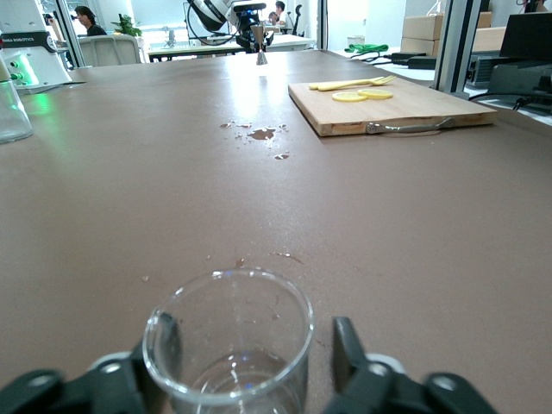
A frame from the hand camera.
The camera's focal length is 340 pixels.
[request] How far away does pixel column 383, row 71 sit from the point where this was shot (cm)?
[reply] 91.5 centimetres, roughly.
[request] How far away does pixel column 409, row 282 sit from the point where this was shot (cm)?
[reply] 18.9 centimetres, roughly.
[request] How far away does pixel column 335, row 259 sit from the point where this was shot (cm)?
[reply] 21.1 centimetres, roughly.
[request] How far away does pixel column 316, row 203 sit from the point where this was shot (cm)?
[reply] 27.8 centimetres, roughly.
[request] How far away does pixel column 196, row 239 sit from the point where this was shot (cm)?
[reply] 24.1 centimetres, roughly.
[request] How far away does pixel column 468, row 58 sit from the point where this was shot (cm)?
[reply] 57.3 centimetres, roughly.
